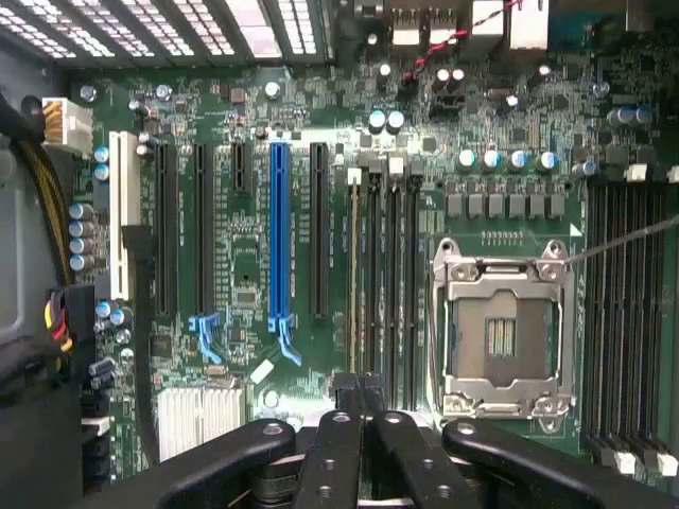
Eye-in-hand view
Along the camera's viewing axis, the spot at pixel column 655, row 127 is 21.4 centimetres out.
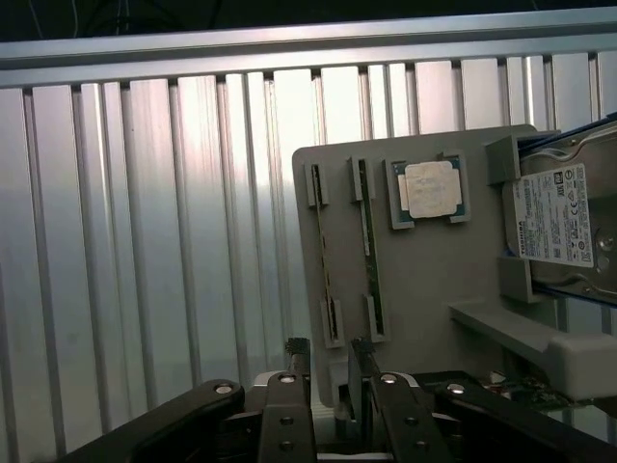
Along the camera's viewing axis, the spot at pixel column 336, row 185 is 31.1 centimetres out.
